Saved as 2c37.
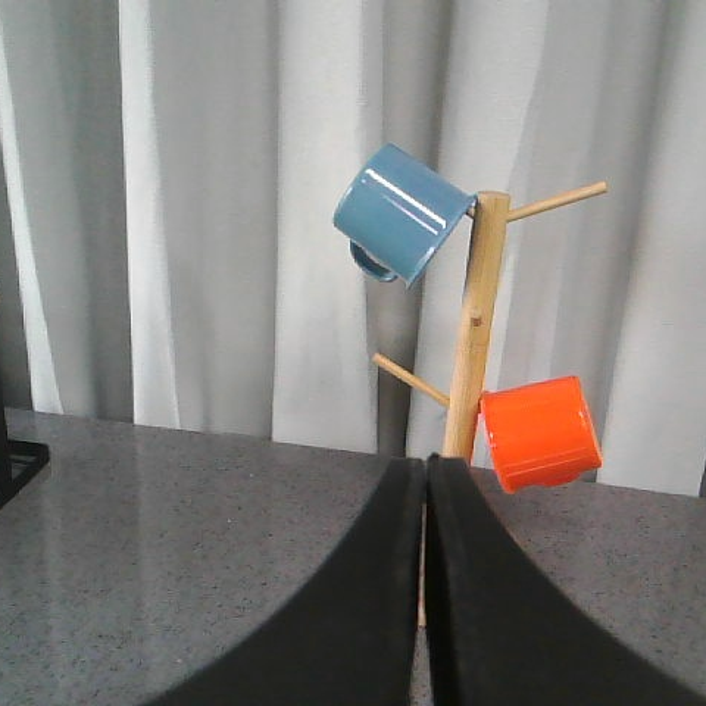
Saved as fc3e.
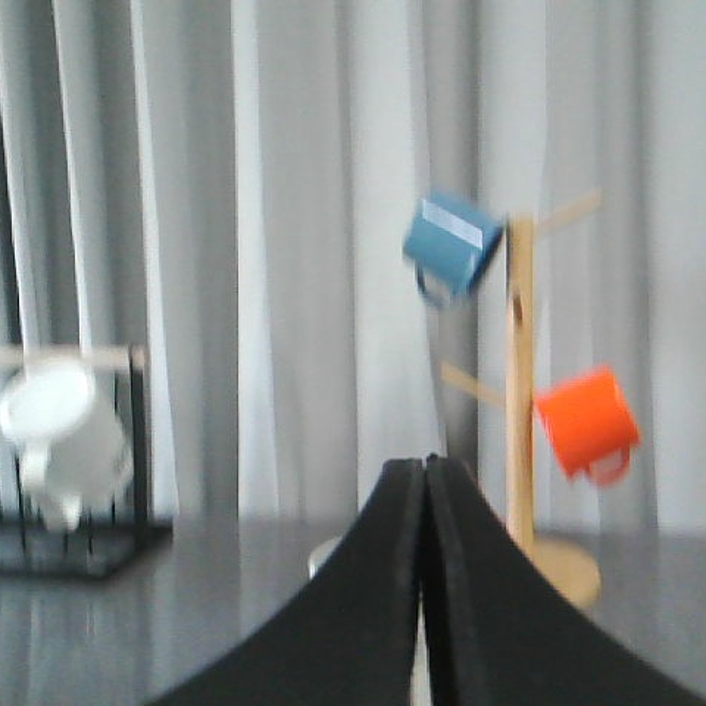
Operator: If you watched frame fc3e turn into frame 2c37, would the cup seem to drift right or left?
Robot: left
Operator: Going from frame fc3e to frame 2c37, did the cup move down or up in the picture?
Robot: up
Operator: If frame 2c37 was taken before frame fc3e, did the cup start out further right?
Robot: no
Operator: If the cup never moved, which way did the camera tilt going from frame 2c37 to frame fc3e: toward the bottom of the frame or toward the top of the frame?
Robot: toward the top of the frame
